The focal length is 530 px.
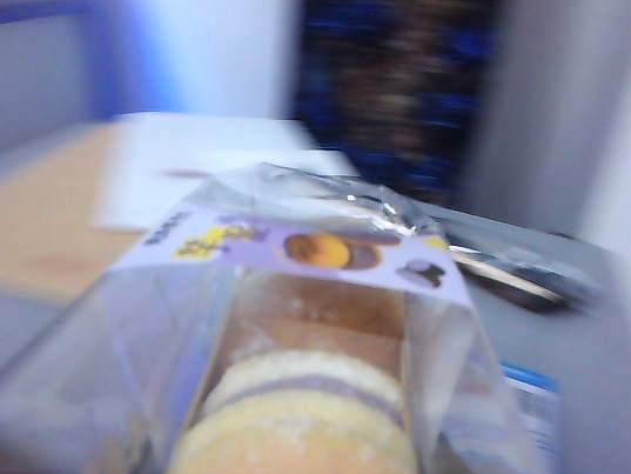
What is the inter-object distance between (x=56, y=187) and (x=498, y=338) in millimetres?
292

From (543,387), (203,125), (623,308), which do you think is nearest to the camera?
(543,387)

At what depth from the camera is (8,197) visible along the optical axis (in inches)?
13.67

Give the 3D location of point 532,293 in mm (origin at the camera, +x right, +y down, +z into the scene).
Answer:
(126, 33, 305)

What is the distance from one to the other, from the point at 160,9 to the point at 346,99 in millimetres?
324

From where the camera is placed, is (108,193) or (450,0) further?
(450,0)

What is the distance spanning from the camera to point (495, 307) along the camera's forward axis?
0.301m

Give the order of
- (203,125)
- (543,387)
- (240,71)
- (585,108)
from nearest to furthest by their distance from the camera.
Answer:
(543,387) → (203,125) → (585,108) → (240,71)

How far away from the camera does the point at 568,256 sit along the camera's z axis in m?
0.357

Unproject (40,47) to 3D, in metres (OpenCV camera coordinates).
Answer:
(-0.310, -0.214, 0.620)

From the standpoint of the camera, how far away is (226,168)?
41.1 centimetres

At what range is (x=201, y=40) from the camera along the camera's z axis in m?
0.722

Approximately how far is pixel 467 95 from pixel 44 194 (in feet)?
1.273

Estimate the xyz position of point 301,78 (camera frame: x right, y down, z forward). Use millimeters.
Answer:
(-15, -170, 571)

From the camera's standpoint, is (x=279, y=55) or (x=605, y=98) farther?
(x=279, y=55)

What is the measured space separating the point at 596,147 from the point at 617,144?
2.62 inches

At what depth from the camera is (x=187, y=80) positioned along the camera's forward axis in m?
0.756

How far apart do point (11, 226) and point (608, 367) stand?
0.335m

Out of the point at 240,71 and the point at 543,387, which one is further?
the point at 240,71

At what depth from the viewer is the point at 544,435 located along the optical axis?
0.226 metres

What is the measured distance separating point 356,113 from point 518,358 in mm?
362

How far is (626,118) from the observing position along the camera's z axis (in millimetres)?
434

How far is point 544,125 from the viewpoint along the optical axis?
632 millimetres
